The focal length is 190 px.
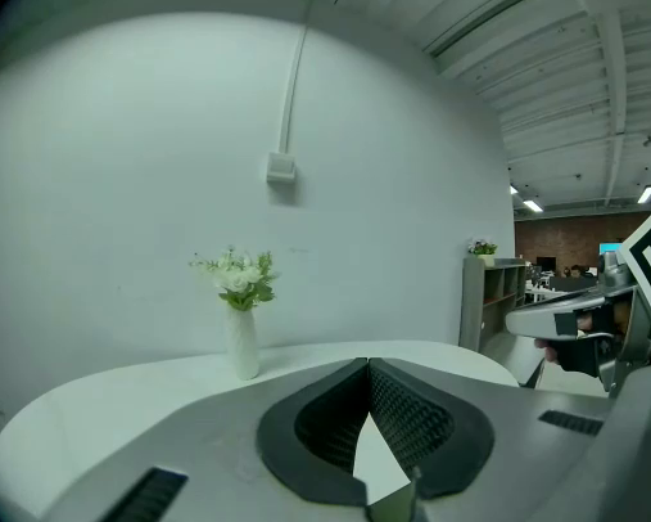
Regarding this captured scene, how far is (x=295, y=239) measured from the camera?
2.103 ft

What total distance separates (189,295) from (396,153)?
0.946 metres

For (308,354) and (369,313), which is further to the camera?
(369,313)

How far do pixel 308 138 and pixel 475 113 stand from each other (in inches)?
59.02

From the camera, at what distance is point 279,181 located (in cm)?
61.6

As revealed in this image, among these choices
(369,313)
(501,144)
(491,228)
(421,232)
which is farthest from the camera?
(501,144)

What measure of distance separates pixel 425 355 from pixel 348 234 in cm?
48.0

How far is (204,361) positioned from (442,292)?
3.416ft

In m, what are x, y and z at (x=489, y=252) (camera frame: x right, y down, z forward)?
(0.915, -0.050, 0.853)

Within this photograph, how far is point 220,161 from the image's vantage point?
0.551 metres

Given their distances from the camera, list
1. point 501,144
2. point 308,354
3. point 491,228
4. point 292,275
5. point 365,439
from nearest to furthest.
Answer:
point 365,439
point 308,354
point 292,275
point 491,228
point 501,144

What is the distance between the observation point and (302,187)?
0.642 m

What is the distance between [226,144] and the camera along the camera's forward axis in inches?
21.77

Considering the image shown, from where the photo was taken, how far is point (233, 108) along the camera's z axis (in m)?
0.548

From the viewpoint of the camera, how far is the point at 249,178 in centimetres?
58.5

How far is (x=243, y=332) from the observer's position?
42.5cm

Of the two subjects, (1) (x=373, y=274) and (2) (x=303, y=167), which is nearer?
(2) (x=303, y=167)

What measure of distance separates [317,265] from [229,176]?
402 millimetres

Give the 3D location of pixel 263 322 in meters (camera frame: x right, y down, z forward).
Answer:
(-0.200, 0.193, 0.609)

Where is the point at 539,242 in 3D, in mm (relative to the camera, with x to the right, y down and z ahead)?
(5268, -496, 3062)

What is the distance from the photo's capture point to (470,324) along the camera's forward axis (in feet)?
2.890

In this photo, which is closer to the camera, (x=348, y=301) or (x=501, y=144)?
(x=348, y=301)

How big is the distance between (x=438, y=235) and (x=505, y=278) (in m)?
0.834
